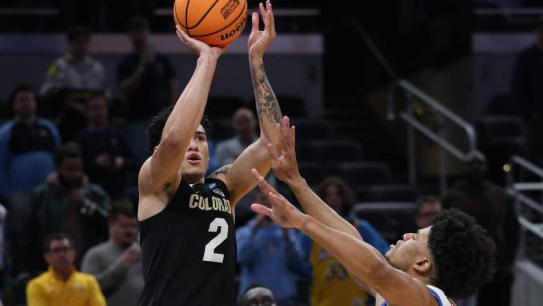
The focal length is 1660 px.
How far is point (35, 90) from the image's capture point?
2061cm

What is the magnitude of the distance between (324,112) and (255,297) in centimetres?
1398

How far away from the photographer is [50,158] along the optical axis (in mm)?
15071

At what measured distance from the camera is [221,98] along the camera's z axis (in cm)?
2015

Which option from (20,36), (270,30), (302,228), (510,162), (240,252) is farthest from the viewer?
(20,36)

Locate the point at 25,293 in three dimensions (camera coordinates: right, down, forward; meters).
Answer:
(-2.00, 1.14, 13.49)

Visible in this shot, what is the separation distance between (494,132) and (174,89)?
14.8ft

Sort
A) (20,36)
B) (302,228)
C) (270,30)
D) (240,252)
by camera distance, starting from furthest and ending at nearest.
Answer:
1. (20,36)
2. (240,252)
3. (270,30)
4. (302,228)

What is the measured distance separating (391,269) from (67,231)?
7.43m

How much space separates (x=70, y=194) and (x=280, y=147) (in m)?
6.60

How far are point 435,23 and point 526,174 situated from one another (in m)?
3.78

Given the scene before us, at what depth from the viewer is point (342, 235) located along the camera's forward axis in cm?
647

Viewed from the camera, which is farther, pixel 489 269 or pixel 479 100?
pixel 479 100

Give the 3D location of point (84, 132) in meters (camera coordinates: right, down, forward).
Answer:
(-1.75, -0.19, 15.51)

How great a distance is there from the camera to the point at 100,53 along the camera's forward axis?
21279 millimetres

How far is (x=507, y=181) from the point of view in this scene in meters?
17.6

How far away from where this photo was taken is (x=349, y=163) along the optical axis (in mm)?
18463

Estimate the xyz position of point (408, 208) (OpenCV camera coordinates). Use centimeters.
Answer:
(140, 56, 1689)

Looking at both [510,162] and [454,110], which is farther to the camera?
[454,110]

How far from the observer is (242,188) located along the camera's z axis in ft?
25.0

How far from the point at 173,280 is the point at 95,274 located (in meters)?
5.98

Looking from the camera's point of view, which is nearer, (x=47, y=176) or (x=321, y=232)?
(x=321, y=232)

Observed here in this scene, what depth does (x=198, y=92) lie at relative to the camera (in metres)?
6.82
